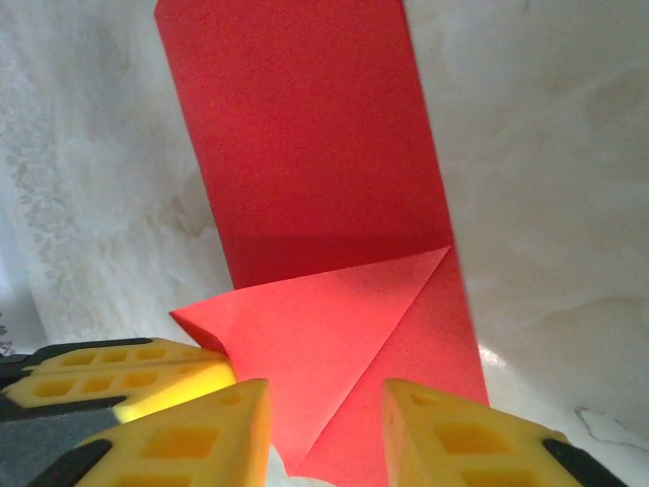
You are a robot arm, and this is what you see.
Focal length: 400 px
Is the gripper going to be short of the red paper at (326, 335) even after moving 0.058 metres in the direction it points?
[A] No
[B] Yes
A
